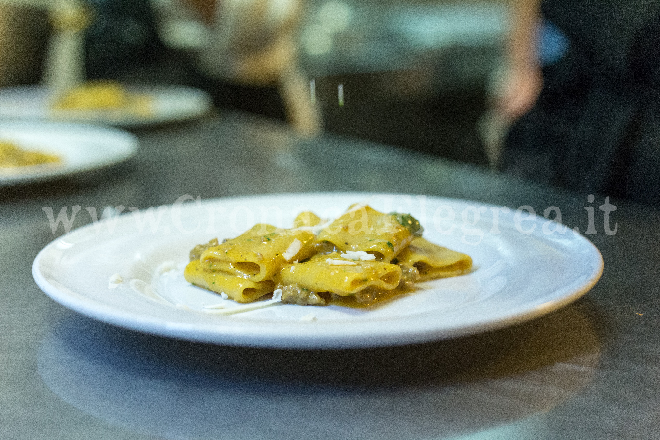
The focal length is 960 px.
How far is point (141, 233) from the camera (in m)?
0.58
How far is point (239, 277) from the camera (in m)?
0.49
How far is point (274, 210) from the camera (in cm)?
63.5
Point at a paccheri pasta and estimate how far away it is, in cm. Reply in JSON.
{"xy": [324, 260], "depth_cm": 49.5}
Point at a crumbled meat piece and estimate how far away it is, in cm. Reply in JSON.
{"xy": [300, 295], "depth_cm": 47.7}
